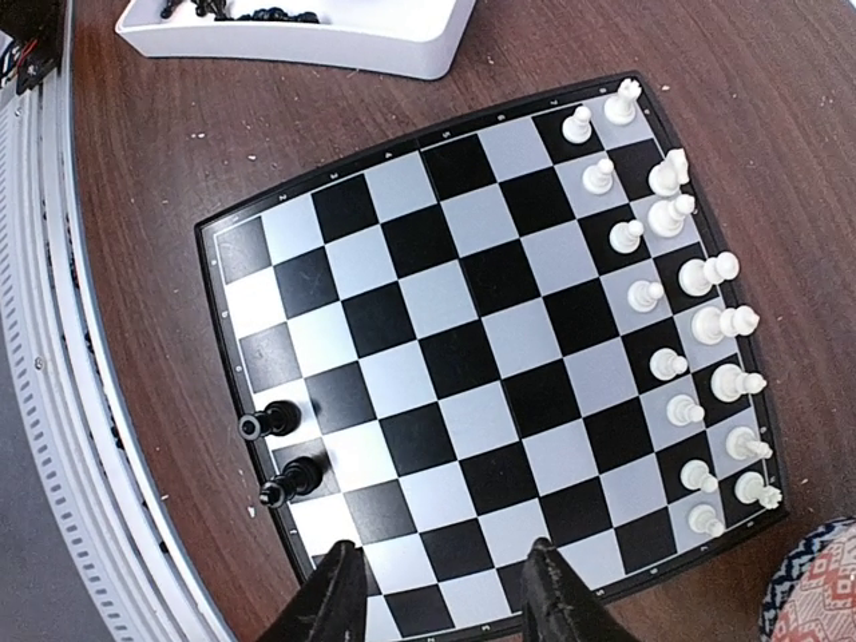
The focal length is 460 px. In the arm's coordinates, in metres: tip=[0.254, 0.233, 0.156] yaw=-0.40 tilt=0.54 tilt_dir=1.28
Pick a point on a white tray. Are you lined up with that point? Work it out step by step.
White tray: pixel (388, 36)
Going straight down, the gripper lands at: (459, 460)
Gap right in the image ≈ -0.030 m
Gap up in the image ≈ 0.221 m
Image right, in the arm's axes = (cos(yaw), sin(yaw)) = (cos(-0.40), sin(-0.40)) = (0.921, -0.389)
Image up, in the arm's axes = (-sin(yaw), cos(yaw)) = (0.389, 0.921)
Move = gap right × image right + gap up × image up = -0.030 × (0.921, -0.389) + 0.221 × (0.389, 0.921) = (0.058, 0.215) m
Target = tip + move = (0.254, 0.233) + (0.058, 0.215) = (0.312, 0.448) m
Distance to move = √(0.058² + 0.215²) = 0.223 m
Lined up (within 0.02 m)? 0.223 ≥ 0.02, so no
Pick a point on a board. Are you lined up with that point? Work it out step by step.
Board: pixel (423, 290)
Going straight down, the gripper lands at: (459, 460)
Gap right in the image ≈ -0.016 m
Gap up in the image ≈ 0.084 m
Image right, in the arm's axes = (cos(yaw), sin(yaw)) = (cos(-0.40), sin(-0.40)) = (0.921, -0.389)
Image up, in the arm's axes = (-sin(yaw), cos(yaw)) = (0.389, 0.921)
Move = gap right × image right + gap up × image up = -0.016 × (0.921, -0.389) + 0.084 × (0.389, 0.921) = (0.018, 0.084) m
Target = tip + move = (0.254, 0.233) + (0.018, 0.084) = (0.272, 0.317) m
Distance to move = √(0.018² + 0.084²) = 0.086 m
Lined up (within 0.02 m)? 0.086 ≥ 0.02, so no
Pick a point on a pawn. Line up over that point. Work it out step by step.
Pawn: pixel (578, 123)
Going straight down, the gripper lands at: (459, 460)
Gap right in the image ≈ 0.067 m
Gap up in the image ≈ 0.166 m
Image right, in the arm's axes = (cos(yaw), sin(yaw)) = (cos(-0.40), sin(-0.40)) = (0.921, -0.389)
Image up, in the arm's axes = (-sin(yaw), cos(yaw)) = (0.389, 0.921)
Move = gap right × image right + gap up × image up = 0.067 × (0.921, -0.389) + 0.166 × (0.389, 0.921) = (0.126, 0.127) m
Target = tip + move = (0.254, 0.233) + (0.126, 0.127) = (0.380, 0.360) m
Distance to move = √(0.126² + 0.127²) = 0.179 m
Already lined up (within 0.02 m)? 0.179 ≥ 0.02, so no
